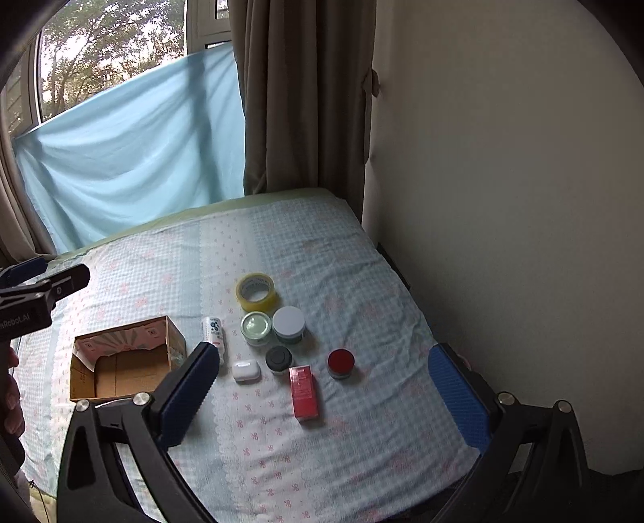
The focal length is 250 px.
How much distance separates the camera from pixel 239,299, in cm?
56.1 cm.

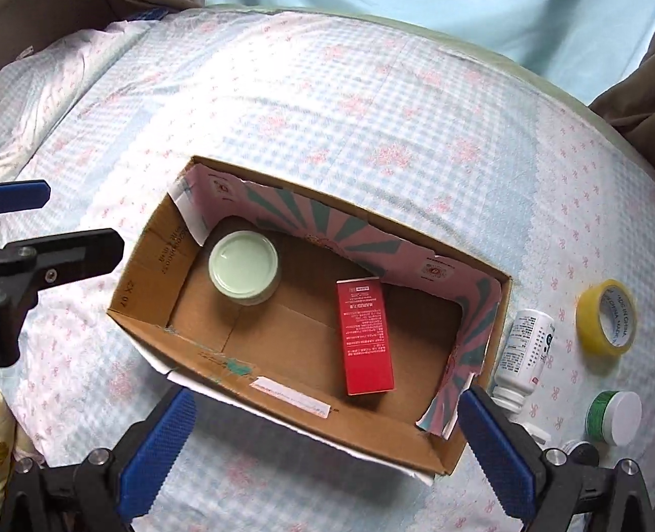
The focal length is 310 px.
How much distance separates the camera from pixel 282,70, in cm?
45.7 cm.

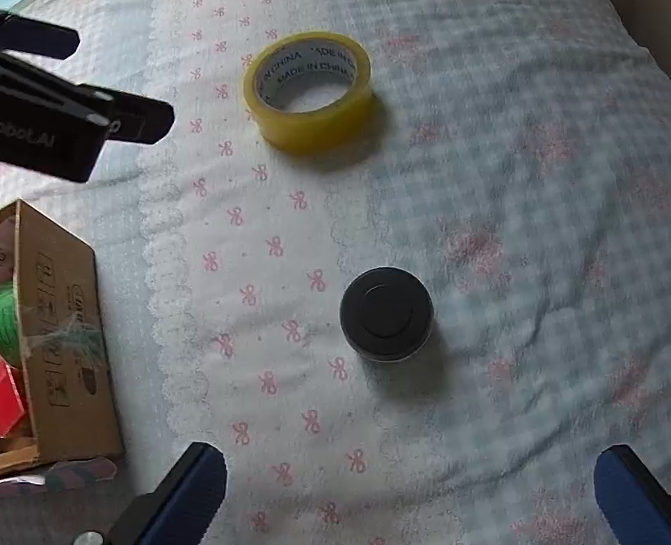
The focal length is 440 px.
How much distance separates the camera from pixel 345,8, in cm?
37.2 cm.

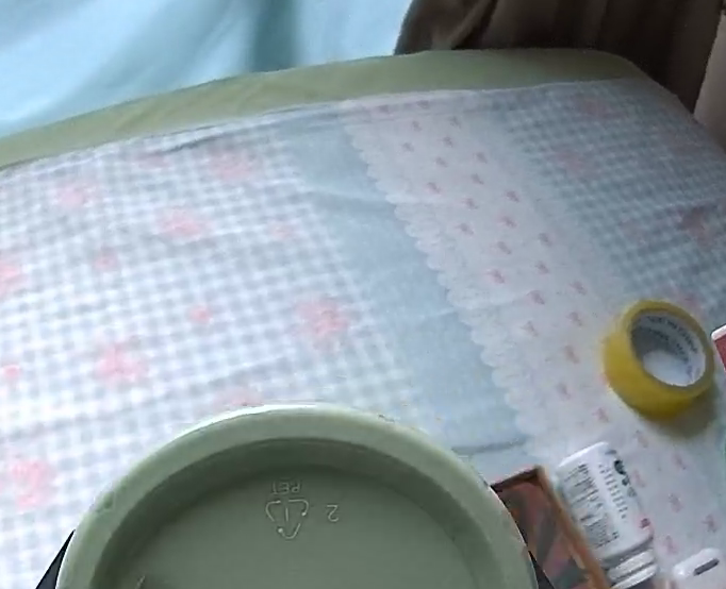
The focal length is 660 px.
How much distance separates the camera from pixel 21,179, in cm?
61.2 cm.

